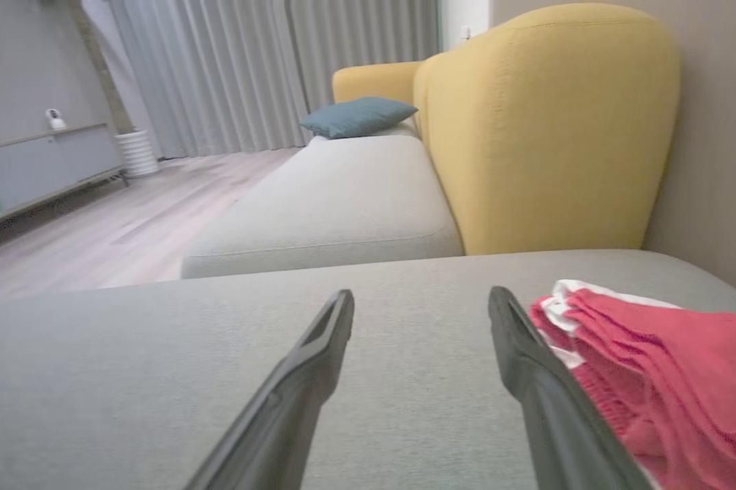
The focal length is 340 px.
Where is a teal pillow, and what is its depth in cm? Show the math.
Position in the image: (347, 120)
Edges: (308, 129), (411, 106)
Size in pixels = √((411 − 308)² + (129 − 106)²) = 106 px
Real size ≈ 53.5 cm
Depth = focal length × real size / size in pixels = 340 × 53.5 / 106 = 171.6 cm
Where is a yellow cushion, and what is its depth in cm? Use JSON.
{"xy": [553, 92], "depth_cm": 45.6}
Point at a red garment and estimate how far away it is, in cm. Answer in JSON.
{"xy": [726, 416], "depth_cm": 13.4}
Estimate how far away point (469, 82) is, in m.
0.569
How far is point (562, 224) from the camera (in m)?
0.548
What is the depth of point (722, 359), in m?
0.171
